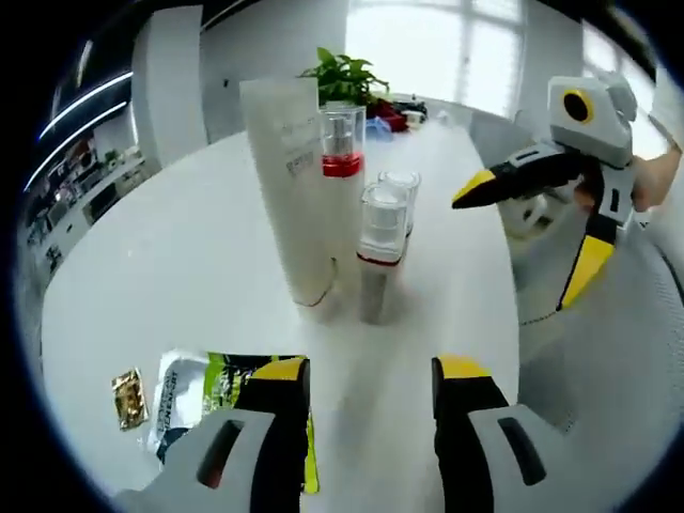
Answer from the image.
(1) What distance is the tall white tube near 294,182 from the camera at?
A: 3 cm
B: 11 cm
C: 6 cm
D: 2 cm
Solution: B
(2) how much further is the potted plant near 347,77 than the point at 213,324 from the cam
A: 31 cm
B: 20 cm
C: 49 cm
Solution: C
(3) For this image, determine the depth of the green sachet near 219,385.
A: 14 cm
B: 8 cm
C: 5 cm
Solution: A
